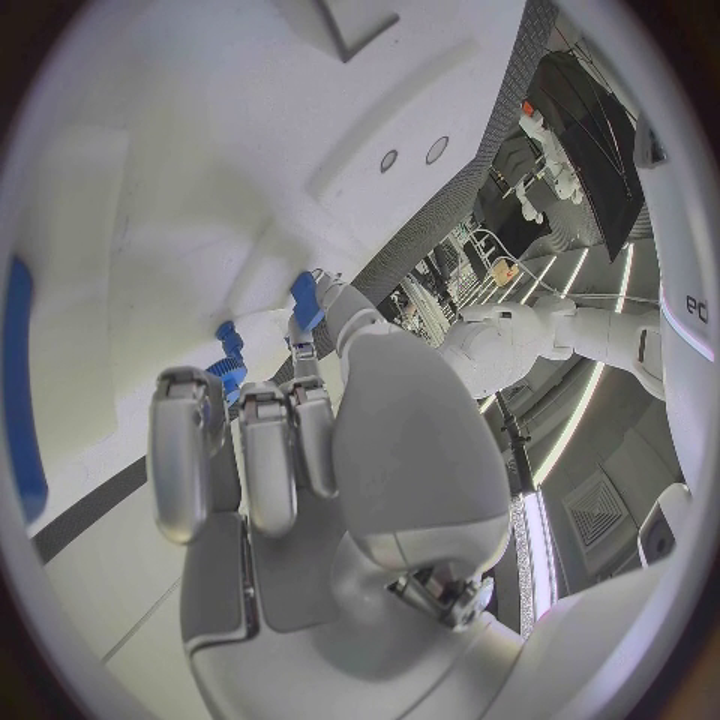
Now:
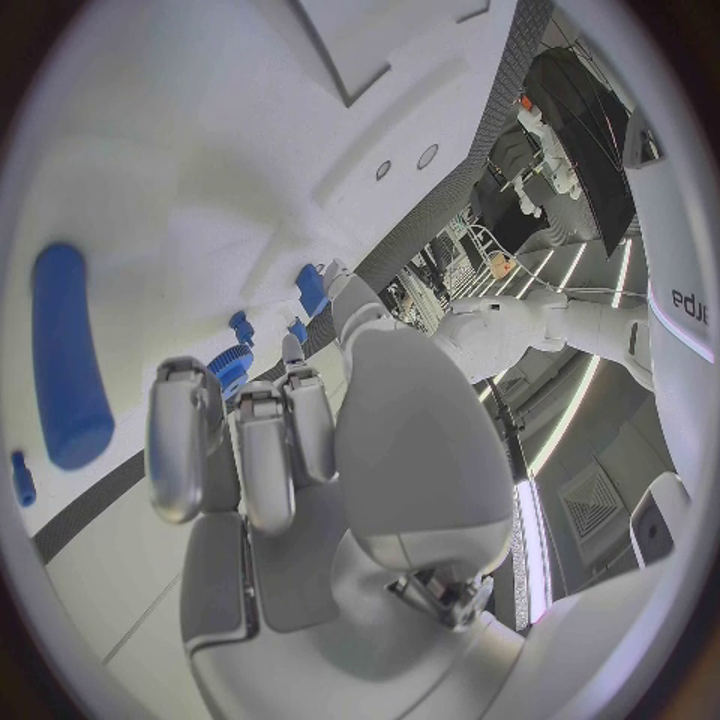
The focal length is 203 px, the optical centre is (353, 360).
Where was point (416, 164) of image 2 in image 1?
[424, 157]
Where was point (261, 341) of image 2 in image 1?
[253, 353]
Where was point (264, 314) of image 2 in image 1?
[256, 324]
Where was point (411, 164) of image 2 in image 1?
[420, 157]
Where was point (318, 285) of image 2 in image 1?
[314, 295]
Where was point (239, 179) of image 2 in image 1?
[213, 162]
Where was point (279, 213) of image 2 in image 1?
[267, 207]
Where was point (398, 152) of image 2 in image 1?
[405, 140]
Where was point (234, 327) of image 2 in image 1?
[221, 339]
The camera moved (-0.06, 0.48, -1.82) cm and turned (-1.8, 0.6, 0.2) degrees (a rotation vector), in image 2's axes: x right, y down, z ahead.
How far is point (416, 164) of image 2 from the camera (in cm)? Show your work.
In image 1: (424, 157)
Lens distortion: too large to triangulate
Depth ≈ 12.9 cm
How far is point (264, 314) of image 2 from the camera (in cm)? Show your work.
In image 1: (256, 324)
Lens distortion: small
Corrected for the turn = (256, 324) rotated by (1.8, -0.6, -0.2) degrees = (253, 318)
Shift in x = 253 - 264 = -11 px
Pixels from centre = 253 - 353 = -100 px
Depth = (focal length × move right - pixels from centre × move ahead) / shift = (203 × (-0.06) - (-100) × (-1.82)) / (-11) = (-12.18 - 182) / (-11) = -194.18 / (-11) = 17.7 cm
